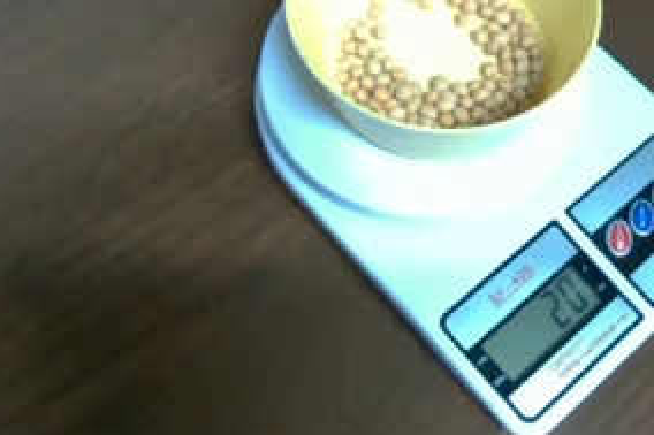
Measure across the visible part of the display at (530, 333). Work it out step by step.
Physical size ≈ 4.9 cm
Endpoints: (498, 363), (585, 284)
Size in the image = √((585 - 498)² + (363 - 284)²) = 118 px
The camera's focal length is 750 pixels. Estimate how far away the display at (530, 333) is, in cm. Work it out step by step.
Depth = focal length × physical size / size in the image = 750 × 4.9 / 118 = 31.1 cm
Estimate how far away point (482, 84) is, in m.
0.301
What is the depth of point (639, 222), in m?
0.319
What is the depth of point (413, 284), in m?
0.302
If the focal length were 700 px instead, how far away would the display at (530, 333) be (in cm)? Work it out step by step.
Depth = focal length × physical size / size in the image = 700 × 4.9 / 118 = 29.1 cm
